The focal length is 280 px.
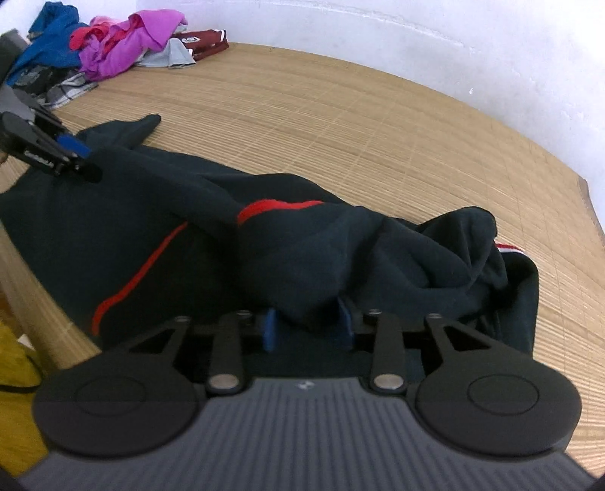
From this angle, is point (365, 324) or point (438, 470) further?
point (365, 324)

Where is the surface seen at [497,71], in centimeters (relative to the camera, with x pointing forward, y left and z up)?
(50.0, -49.6, 47.5)

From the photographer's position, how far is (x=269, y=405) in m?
0.053

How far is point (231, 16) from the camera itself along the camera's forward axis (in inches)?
25.42

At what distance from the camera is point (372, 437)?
1.74 inches

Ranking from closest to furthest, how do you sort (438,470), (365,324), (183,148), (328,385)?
(438,470)
(328,385)
(365,324)
(183,148)

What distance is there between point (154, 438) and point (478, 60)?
0.853 meters

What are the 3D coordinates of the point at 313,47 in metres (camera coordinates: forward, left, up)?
(0.658, -0.016, 0.595)

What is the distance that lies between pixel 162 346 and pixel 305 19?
873 mm

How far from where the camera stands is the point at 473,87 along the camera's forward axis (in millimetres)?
563

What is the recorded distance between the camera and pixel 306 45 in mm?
662

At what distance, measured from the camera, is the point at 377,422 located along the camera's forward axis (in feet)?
0.157

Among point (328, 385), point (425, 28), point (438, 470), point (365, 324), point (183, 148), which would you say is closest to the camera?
point (438, 470)

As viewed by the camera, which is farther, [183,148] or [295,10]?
[295,10]

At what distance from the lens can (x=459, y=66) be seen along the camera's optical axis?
0.542 m

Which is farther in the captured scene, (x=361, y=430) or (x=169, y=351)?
(x=169, y=351)

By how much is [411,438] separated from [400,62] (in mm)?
819

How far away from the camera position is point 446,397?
0.169 ft

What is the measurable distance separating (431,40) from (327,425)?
0.819m

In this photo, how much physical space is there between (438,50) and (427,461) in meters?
0.820

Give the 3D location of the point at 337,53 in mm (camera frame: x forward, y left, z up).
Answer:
(649, -84, 564)

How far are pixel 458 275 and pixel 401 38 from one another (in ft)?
2.343

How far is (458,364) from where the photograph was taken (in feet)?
0.206
